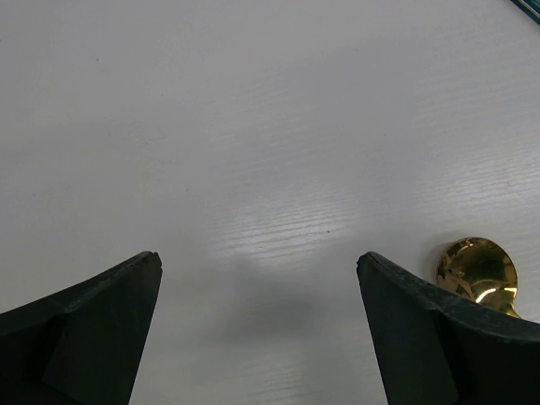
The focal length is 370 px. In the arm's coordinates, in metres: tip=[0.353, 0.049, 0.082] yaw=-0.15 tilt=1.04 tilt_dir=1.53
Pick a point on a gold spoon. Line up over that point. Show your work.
Gold spoon: pixel (476, 270)
Where the gripper would land: (283, 260)
Offset right in the picture: about 0.098 m
Offset up in the picture: about -0.006 m
Picture right, in the arm's axes = (cos(yaw), sin(yaw)) = (cos(-0.15), sin(-0.15)) = (0.989, -0.149)
Picture up, in the arm's axes = (-sin(yaw), cos(yaw)) = (0.149, 0.989)
Move = offset right * picture right + offset up * picture up = 0.098 * (0.989, -0.149) + (-0.006) * (0.149, 0.989) = (0.096, -0.021) m
Goal = tip + move = (0.353, 0.049) + (0.096, -0.021) = (0.449, 0.028) m
Length of the move = sqrt(0.096^2 + (-0.021)^2) = 0.098 m
Lined up before the move (within 0.02 m)? 0.098 >= 0.02, so no
